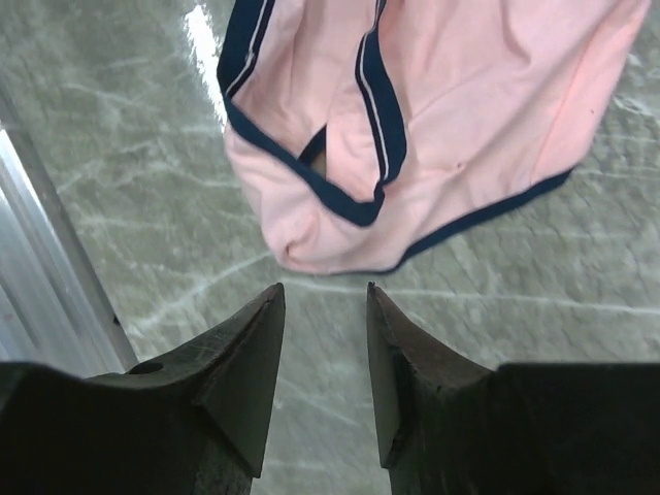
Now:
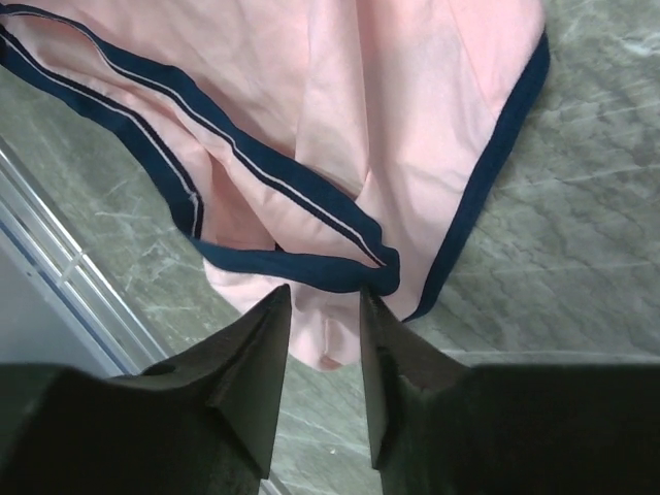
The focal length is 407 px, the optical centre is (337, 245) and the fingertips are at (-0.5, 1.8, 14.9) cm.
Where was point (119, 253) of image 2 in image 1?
[76, 141]
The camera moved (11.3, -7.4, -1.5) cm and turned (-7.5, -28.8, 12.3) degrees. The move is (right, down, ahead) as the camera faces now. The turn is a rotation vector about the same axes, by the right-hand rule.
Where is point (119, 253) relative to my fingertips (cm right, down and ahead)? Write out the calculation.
Same point in image 1: (76, 141)
Lens distortion: small
Without the rotation = (76, 141) rotated by (7.5, 28.8, -12.3) degrees = (286, 135)
Disparity in x = 286 - 119 = 167 px
Pixels from centre = 286 - 337 = -51 px
Depth = (focal length * move right - pixels from centre * move ahead) / disparity = (407 * 11.3 - (-51) * (-1.5)) / 167 = (4599.1 - 76.5) / 167 = 4522.6 / 167 = 27.1 cm
Right of the camera: about -14.7 cm
Down from the camera: about 0.5 cm
From the fingertips = (right, down, depth) - fingertips = (-14.7, 0.5, 27.1) - (-0.5, 1.8, 14.9) = (-14.2, -1.3, 12.2) cm
Between the fingers? no
